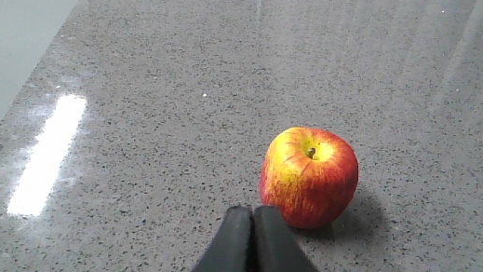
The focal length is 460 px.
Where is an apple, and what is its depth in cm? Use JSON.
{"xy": [309, 172], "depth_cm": 31.1}
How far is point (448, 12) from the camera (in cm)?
72.7
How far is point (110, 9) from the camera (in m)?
0.63
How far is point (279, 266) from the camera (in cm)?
8.6
